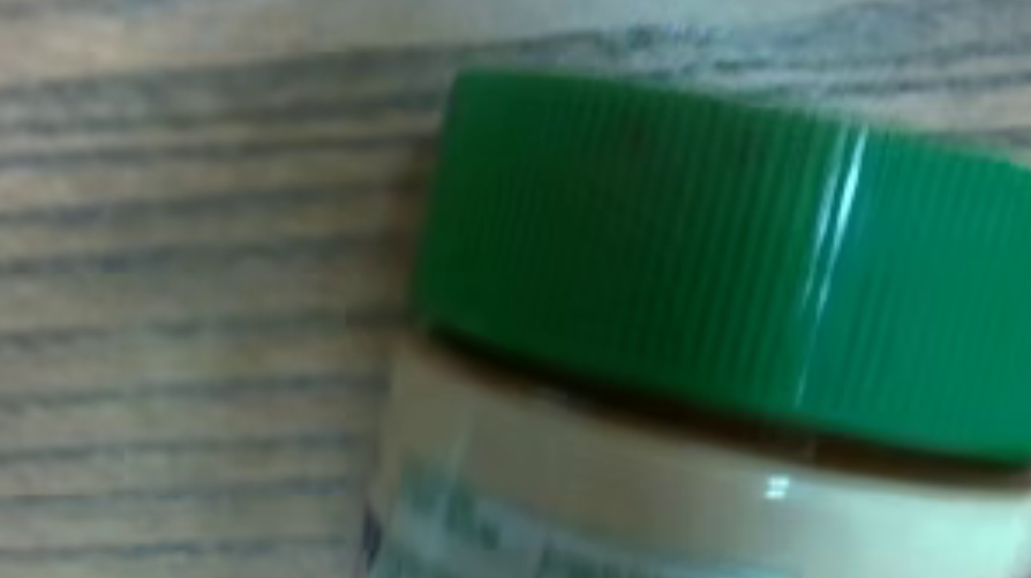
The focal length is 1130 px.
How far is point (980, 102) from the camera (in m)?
0.14
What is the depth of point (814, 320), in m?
0.08
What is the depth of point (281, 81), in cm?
13.8
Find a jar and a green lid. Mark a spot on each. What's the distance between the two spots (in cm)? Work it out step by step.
Jar: pixel (755, 344), depth ≈ 8.4 cm
Green lid: pixel (818, 275), depth ≈ 8.3 cm
Offset across the image ≈ 0.7 cm
Depth offset = 8.4 - 8.3 = 0.1 cm
Distance = √(offset across the image² + depth offset²) = √(0.7² + 0.1²) = 0.7 cm
